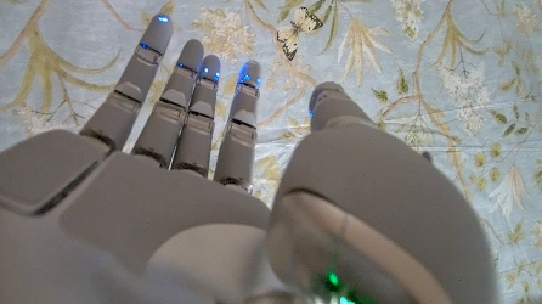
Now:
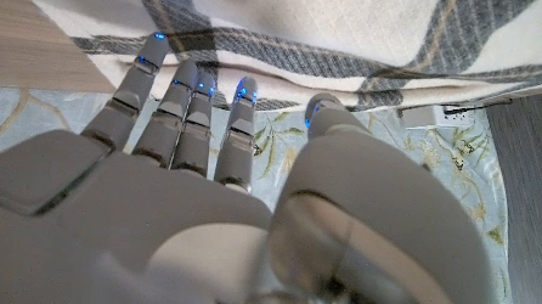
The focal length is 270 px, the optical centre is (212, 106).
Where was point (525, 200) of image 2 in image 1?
out of view
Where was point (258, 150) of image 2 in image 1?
[318, 22]
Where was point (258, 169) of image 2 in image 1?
[318, 44]
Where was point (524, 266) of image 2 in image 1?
out of view
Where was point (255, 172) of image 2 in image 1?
[316, 47]
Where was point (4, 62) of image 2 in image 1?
out of view
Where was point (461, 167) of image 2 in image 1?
out of view
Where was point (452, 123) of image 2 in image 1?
out of view
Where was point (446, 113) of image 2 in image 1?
out of view
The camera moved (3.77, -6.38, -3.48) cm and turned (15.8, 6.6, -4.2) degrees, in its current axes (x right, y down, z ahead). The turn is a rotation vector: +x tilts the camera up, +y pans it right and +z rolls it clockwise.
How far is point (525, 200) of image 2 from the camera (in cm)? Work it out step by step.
Same point in image 1: out of view, so can't triangulate
Estimated depth ≈ 137.0 cm
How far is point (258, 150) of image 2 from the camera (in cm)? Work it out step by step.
Same point in image 1: (318, 22)
Lens distortion: small, but non-square pixels can throw off triangulation
Estimated depth ≈ 50.2 cm
